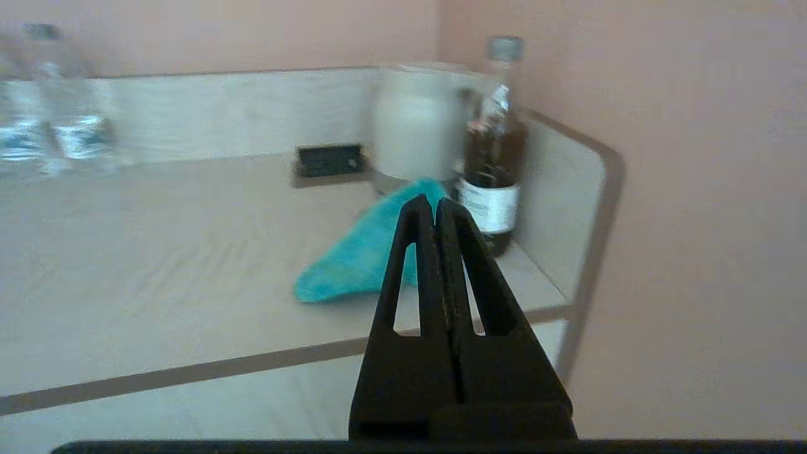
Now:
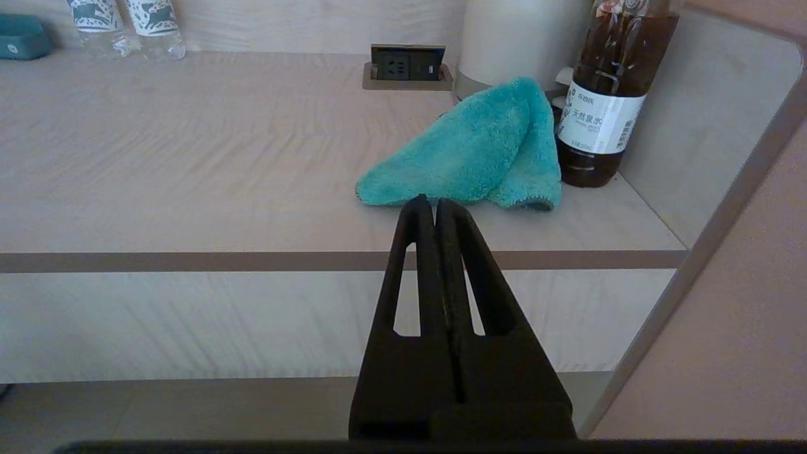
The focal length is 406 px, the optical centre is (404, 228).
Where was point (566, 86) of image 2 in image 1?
[460, 175]
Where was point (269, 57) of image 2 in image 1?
[201, 164]
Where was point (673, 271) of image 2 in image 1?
[566, 323]
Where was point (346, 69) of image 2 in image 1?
[275, 169]
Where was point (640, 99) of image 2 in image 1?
[514, 189]
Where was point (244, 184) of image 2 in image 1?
[189, 298]
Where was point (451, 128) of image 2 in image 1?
[370, 228]
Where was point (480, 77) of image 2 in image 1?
[392, 173]
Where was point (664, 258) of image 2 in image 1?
[558, 312]
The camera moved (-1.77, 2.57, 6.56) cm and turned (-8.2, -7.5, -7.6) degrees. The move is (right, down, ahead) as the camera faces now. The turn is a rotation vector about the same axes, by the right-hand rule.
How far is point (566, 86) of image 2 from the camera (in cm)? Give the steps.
Match in image 1: (460, 175)
Lens distortion: small
Without the rotation = (460, 175) rotated by (8.2, 7.5, 7.6) degrees = (529, 124)
Parallax in y = 124 - 86 = 38 px
Pixels from centre = 124 - 228 = -104 px
Depth = (focal length * move down - pixels from centre * move ahead) / parallax = (406 * 2.57 - (-104) * 6.56) / 38 = (1043.42 - (-682.24)) / 38 = 1725.66 / 38 = 45.4 cm
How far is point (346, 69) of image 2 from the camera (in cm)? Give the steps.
Match in image 1: (275, 169)
Lens distortion: small
Without the rotation = (275, 169) rotated by (8.2, 7.5, 7.6) degrees = (341, 98)
Parallax in y = 98 - 69 = 29 px
Pixels from centre = 98 - 228 = -130 px
Depth = (focal length * move down - pixels from centre * move ahead) / parallax = (406 * 2.57 - (-130) * 6.56) / 29 = (1043.42 - (-852.8)) / 29 = 1896.22 / 29 = 65.4 cm
